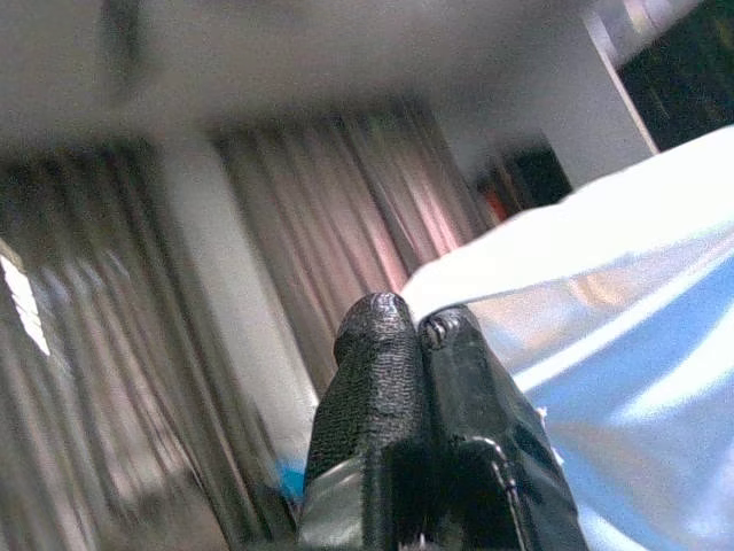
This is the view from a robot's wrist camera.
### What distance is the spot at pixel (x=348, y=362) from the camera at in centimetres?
7.3 centimeters

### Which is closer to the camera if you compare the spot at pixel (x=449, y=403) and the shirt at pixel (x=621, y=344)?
The spot at pixel (x=449, y=403)

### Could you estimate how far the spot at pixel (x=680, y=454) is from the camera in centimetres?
10.0 centimeters

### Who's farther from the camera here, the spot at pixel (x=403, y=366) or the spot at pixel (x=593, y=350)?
The spot at pixel (x=593, y=350)

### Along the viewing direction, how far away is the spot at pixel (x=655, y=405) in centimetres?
10.2 centimeters

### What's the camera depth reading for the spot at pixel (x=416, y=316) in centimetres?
8.3 centimeters

